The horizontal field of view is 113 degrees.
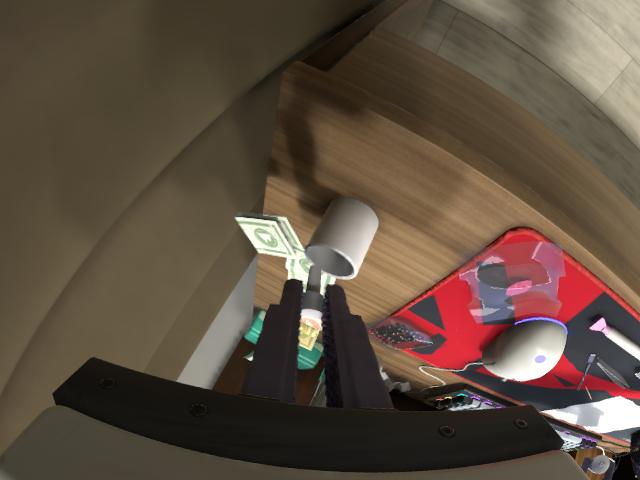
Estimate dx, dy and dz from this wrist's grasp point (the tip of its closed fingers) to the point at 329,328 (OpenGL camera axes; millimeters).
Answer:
(9, -5, 51)

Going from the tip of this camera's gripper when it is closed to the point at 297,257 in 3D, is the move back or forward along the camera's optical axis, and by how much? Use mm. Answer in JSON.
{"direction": "forward", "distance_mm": 139}

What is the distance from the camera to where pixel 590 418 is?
36.5 centimetres

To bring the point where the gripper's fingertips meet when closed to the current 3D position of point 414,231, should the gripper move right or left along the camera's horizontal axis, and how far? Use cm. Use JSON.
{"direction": "right", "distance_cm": 7.5}

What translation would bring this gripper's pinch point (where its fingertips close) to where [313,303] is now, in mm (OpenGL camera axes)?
(1, -1, 7)

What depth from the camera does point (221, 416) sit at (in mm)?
62

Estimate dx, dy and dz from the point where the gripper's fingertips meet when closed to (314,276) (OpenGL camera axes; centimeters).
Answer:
(0.1, 1.4, -0.7)

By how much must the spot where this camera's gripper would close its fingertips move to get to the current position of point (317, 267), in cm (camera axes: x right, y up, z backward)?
(0.3, 1.9, -1.2)

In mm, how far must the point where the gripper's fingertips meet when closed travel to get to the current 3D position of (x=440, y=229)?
103

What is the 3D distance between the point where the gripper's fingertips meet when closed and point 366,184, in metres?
0.086

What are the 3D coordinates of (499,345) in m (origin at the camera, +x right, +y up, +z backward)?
(0.177, -0.104, -0.275)

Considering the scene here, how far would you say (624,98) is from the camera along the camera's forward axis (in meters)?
0.537

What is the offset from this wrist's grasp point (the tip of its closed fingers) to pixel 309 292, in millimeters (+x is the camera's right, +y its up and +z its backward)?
(-2, 5, 3)

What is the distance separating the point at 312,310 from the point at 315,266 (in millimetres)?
33

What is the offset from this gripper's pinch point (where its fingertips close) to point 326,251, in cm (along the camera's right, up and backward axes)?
(1.0, 2.9, -4.5)

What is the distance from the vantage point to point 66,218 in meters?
0.146

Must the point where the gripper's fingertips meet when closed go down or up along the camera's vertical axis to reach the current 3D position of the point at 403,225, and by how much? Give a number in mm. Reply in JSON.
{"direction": "up", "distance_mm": 49}

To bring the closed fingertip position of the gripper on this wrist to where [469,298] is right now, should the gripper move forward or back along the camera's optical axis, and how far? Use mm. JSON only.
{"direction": "forward", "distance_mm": 59}

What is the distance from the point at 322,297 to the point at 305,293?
11 millimetres
